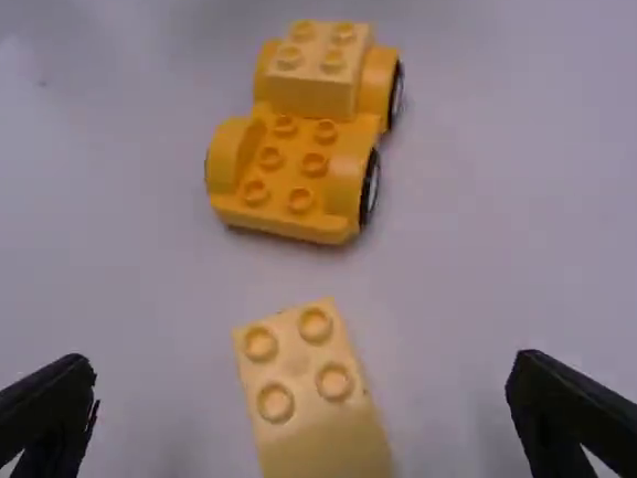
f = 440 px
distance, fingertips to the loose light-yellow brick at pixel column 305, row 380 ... 0.8 inches
